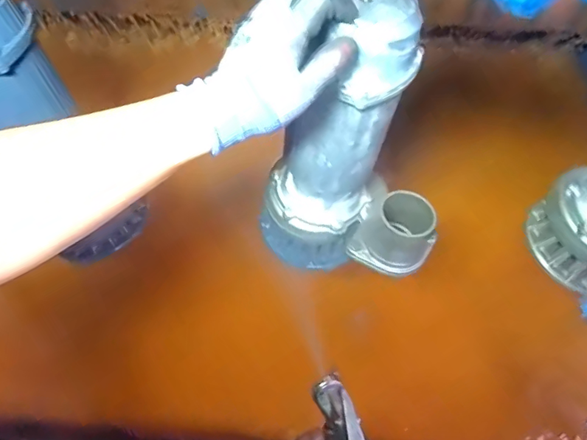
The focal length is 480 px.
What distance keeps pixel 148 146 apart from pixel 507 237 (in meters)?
1.065

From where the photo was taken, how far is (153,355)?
127.5 centimetres

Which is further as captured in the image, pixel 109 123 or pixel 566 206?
pixel 566 206

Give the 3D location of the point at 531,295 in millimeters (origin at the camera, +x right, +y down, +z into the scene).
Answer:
(577, 183, 1158)

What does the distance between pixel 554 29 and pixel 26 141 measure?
1.384 metres

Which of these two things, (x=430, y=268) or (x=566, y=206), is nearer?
(x=566, y=206)

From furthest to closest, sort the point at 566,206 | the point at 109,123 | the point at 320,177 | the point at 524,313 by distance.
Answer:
the point at 524,313 > the point at 566,206 > the point at 320,177 > the point at 109,123

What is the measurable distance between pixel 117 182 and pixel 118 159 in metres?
0.018

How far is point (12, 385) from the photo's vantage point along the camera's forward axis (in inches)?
46.11

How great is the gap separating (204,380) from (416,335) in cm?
55.6

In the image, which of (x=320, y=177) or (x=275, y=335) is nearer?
(x=320, y=177)

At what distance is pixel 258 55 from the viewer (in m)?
0.404

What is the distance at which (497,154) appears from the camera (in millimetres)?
1355

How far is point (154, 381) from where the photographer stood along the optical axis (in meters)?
1.260

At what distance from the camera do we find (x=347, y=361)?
1.249 meters

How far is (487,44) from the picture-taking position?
61.15 inches

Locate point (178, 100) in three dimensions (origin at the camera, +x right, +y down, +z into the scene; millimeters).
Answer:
(-97, -101, 407)

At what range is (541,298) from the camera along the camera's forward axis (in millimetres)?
1148

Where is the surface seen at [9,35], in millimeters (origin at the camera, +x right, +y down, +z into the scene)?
(-301, -196, 514)

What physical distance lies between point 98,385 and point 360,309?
27.11 inches

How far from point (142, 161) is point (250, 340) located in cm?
97.0

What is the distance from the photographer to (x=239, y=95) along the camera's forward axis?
408 mm

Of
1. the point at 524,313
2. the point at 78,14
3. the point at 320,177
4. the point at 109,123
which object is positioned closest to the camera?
the point at 109,123
